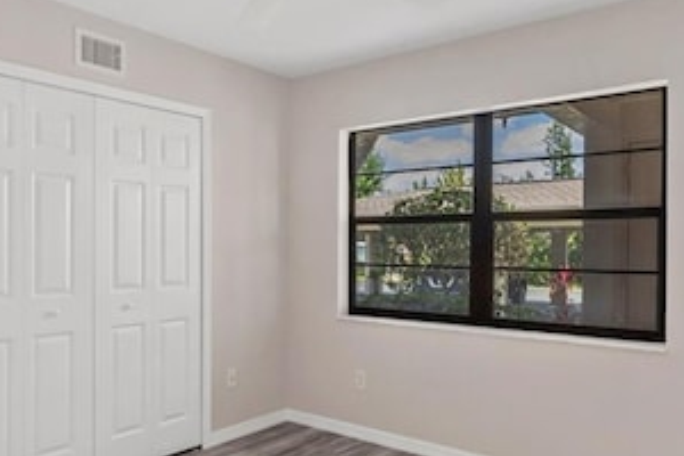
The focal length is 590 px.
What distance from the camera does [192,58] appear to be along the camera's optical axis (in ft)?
12.7

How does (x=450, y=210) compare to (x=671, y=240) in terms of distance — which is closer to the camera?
(x=671, y=240)

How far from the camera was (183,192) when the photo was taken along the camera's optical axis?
3832 mm

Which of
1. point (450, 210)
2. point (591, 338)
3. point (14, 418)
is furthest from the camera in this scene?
point (450, 210)

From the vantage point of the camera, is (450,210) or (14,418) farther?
(450,210)

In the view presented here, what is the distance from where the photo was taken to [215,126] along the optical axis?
4042mm

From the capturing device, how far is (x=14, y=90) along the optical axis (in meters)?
2.89

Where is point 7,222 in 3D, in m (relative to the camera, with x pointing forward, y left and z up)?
(2.84, 1.74, 0.03)

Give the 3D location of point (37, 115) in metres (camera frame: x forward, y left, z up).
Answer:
(2.98, 1.64, 0.60)

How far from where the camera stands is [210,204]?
4012 millimetres

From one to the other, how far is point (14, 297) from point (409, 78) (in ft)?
9.27

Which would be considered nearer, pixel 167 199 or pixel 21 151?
pixel 21 151

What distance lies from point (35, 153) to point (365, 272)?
8.04 ft

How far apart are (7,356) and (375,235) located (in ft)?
8.53

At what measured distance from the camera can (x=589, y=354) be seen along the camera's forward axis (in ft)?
11.1

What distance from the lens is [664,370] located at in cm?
318

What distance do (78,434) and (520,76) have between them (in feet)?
10.9

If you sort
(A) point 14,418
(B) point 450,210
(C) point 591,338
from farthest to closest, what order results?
(B) point 450,210
(C) point 591,338
(A) point 14,418

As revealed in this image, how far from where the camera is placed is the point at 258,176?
14.5 feet

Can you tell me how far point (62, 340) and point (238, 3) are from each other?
2.10 m

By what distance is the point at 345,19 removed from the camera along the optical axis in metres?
3.46

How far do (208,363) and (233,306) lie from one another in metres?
0.46

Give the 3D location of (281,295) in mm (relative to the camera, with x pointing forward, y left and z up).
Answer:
(4610, 512, -543)
